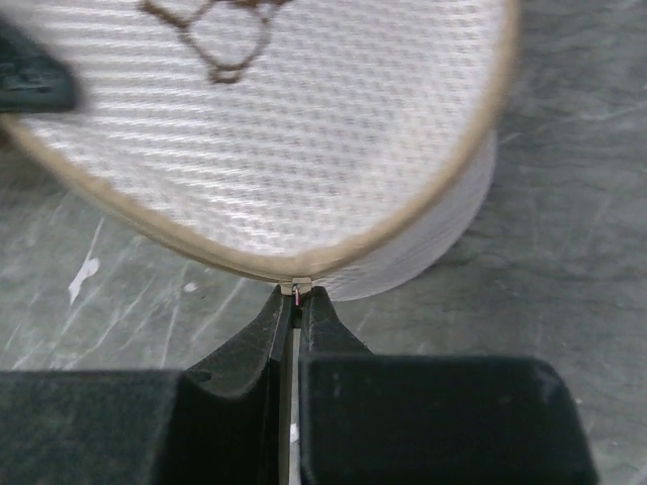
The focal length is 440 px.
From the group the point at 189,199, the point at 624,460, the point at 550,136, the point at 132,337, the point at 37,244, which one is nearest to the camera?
the point at 189,199

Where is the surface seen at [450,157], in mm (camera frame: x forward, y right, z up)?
(133, 39, 26)

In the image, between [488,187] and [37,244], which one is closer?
[488,187]

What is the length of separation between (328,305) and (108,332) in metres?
0.216

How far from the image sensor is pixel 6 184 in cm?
33.4

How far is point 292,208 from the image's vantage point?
0.425 ft

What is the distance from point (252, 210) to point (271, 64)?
0.146 ft

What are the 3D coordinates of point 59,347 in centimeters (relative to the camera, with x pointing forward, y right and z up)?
(28.7, -17.5, -6.9)

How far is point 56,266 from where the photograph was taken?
0.303 metres

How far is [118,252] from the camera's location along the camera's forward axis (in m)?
0.293

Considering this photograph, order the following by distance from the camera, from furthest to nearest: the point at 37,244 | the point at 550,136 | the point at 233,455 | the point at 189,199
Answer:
the point at 37,244 → the point at 550,136 → the point at 189,199 → the point at 233,455

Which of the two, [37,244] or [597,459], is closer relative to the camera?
[597,459]

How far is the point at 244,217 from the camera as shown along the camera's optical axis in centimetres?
12.8

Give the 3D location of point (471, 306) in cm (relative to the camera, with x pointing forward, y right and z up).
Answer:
(23.1, 7.8, -3.4)

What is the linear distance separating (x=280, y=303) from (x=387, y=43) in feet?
0.283

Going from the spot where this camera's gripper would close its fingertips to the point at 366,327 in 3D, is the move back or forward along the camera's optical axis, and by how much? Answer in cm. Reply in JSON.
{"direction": "forward", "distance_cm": 9.2}

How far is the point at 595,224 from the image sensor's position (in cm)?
22.6

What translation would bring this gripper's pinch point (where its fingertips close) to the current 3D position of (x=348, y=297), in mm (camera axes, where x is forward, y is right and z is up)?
(98, 21, -13)

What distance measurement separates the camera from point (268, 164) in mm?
130

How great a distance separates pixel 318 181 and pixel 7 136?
0.337 m

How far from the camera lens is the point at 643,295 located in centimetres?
21.3

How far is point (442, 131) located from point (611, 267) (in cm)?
14.5

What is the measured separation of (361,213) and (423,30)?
62mm

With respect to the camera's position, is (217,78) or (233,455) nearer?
(233,455)

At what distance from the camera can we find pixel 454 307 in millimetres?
233

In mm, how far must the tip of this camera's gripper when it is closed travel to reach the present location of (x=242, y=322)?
122

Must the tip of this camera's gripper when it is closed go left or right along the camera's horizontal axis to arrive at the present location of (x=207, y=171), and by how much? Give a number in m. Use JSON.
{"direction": "left", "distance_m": 0.027}
